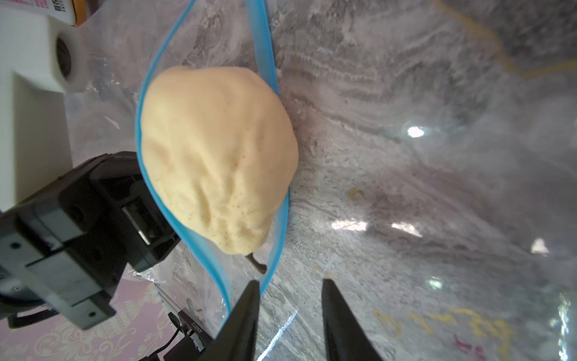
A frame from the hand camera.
Question: Does the direction the gripper faces take it within 5 cm of the parted zip near <268, 62>? Yes or no?
Answer: no

Question: Alignment to the pear near <215, 156>, two components please: lateral and vertical.
Answer: 3 cm left, then 6 cm up

Question: depth from camera for the pear near <215, 156>
Answer: roughly 8 cm

